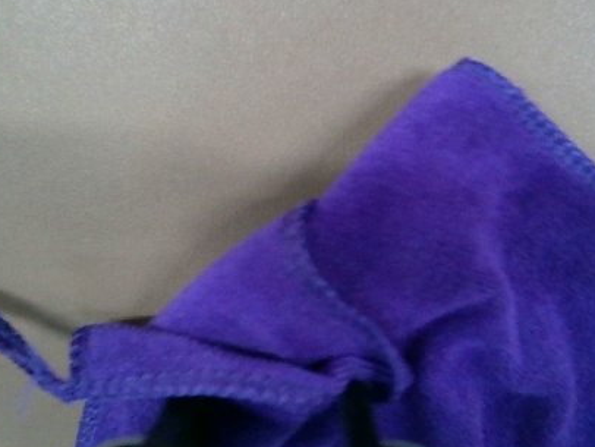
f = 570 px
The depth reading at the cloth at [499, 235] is 14.9 cm.
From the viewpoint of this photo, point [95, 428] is 14.6 cm away.
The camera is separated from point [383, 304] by 14.9 cm.
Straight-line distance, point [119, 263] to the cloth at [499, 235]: 10.7 cm.
